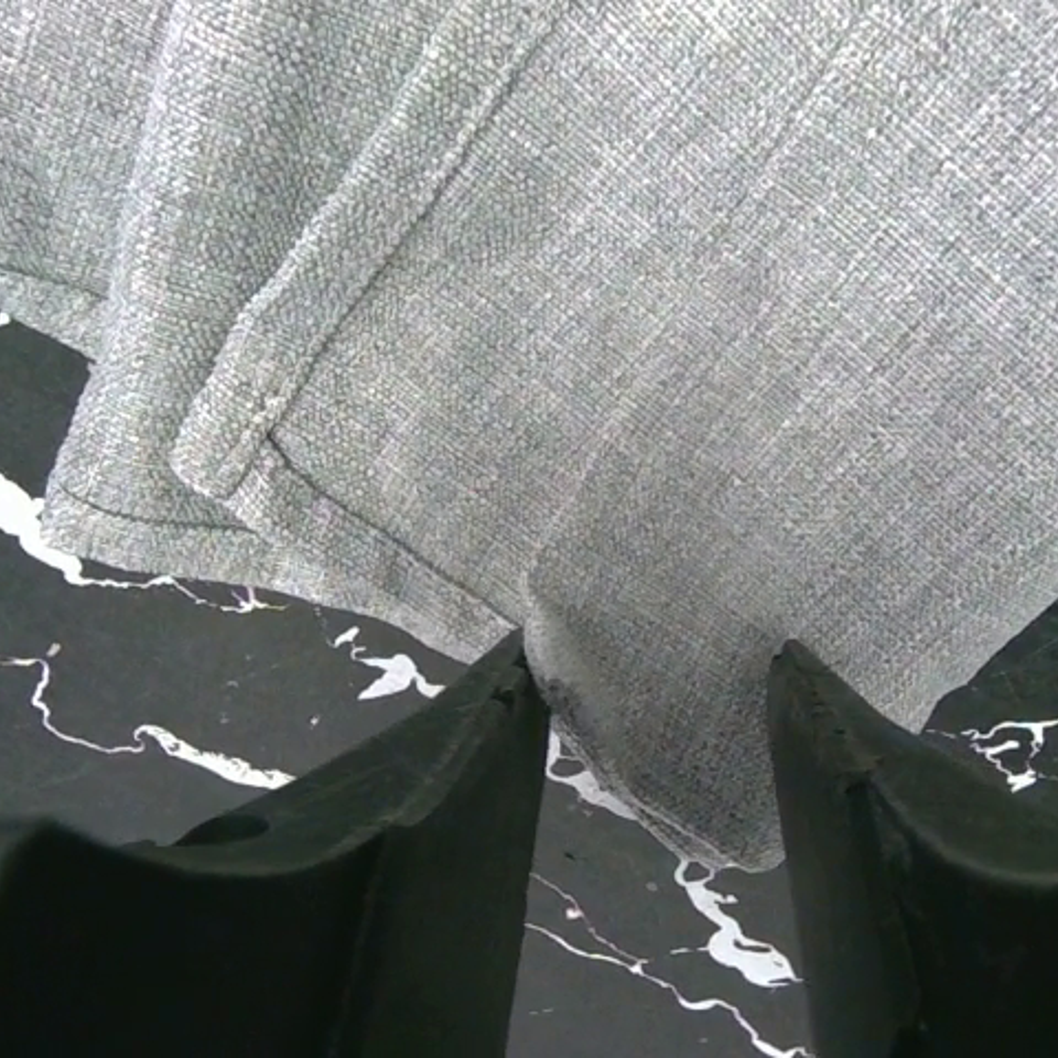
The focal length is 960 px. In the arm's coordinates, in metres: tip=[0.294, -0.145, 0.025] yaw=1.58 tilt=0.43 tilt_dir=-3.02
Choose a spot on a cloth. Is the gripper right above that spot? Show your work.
Cloth: at (671, 331)
Spot straight below the gripper: (655, 651)
Gap right in the image ~ 0.002 m
Gap up in the image ~ 0.050 m
Image right, in the arm's axes = (cos(yaw), sin(yaw)) = (cos(1.58), sin(1.58)) = (-0.009, 1.000)
Image up, in the arm's axes = (-sin(yaw), cos(yaw)) = (-1.000, -0.009)
Move = gap right * image right + gap up * image up = 0.002 * (-0.009, 1.000) + 0.050 * (-1.000, -0.009) = (-0.050, 0.002) m
Target = tip + move = (0.294, -0.145) + (-0.050, 0.002) = (0.244, -0.143) m
Distance to move = sqrt((-0.050)**2 + 0.002**2) = 0.050 m
Lined up (within 0.02 m)? 0.050 >= 0.02, so no
